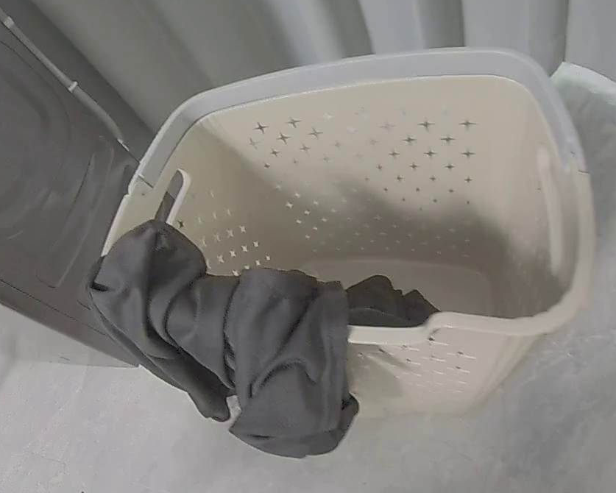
<question>What's the distance between point column 468, row 335 and the clothes at pixel column 241, row 336? In cm, please. A rough figure will do. Reply in plain English.</question>
<answer>roughly 15 cm</answer>
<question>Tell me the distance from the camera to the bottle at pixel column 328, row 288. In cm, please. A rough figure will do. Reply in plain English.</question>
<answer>I don't see a bottle.</answer>
<question>Point column 104, row 163 vs point column 313, row 201, which is nearer the lens? Reply in plain English.</question>
<answer>It's point column 313, row 201.</answer>
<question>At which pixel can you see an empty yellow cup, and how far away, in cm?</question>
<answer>The camera can't see the empty yellow cup from here.</answer>
<question>How much further away from here is the basket at pixel column 372, row 171 than point column 431, row 81? In cm, please. A rough figure will do. Reply in plain English.</question>
<answer>The basket at pixel column 372, row 171 sits 12 cm further back.</answer>
